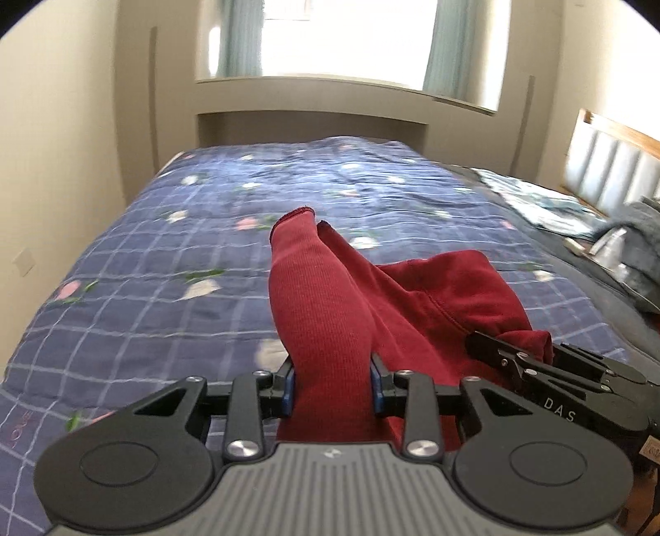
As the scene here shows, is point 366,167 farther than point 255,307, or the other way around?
point 366,167

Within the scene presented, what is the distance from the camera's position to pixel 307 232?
0.170 metres

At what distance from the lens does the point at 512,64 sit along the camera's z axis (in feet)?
4.463

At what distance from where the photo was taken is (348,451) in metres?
0.060

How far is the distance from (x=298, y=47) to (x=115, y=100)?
1.281 m

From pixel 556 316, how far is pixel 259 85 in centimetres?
169.9

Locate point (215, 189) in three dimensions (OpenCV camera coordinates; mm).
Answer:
(-299, -240, 708)

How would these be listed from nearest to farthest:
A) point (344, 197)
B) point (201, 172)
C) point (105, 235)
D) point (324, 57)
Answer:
point (105, 235) → point (344, 197) → point (201, 172) → point (324, 57)

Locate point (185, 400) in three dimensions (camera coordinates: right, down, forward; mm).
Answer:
(-44, 34, 79)

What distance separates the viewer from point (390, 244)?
0.537 m

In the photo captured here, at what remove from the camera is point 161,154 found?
1.488 meters

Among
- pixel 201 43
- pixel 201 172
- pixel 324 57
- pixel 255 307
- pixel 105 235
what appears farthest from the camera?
pixel 324 57

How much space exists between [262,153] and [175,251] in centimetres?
71.7

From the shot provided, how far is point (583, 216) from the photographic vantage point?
0.931 metres

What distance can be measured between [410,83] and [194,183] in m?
1.918

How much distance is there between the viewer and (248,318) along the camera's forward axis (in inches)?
14.28

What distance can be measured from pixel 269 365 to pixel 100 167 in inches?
67.74

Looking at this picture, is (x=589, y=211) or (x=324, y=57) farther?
(x=324, y=57)

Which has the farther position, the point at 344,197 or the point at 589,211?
the point at 589,211

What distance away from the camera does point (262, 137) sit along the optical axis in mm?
1746

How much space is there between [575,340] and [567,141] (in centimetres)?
200.5

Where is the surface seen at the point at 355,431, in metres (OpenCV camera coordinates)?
(0.009, 0.059, 0.113)

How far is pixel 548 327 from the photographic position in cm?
38.1
